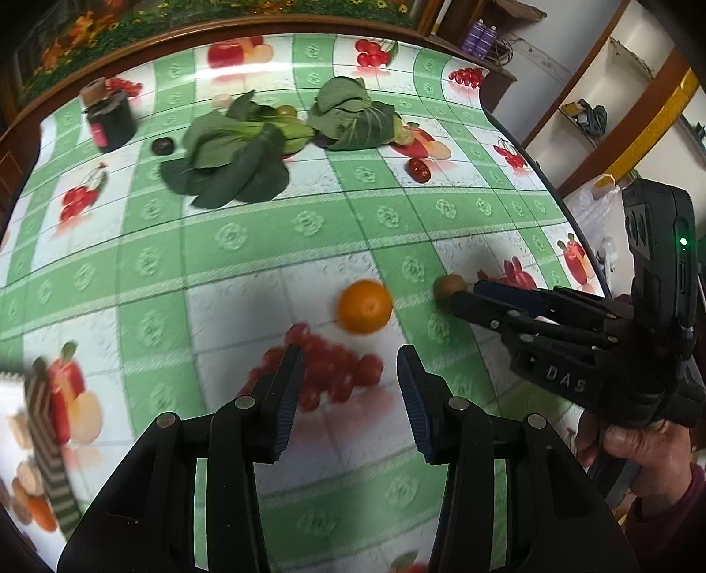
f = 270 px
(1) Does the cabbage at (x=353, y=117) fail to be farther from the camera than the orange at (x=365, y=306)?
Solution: no
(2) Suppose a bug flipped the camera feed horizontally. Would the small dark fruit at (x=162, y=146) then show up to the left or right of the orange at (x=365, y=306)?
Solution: right
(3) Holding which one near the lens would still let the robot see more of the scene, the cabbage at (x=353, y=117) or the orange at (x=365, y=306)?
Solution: the orange
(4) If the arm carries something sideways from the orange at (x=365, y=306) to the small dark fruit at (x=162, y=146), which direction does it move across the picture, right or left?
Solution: left
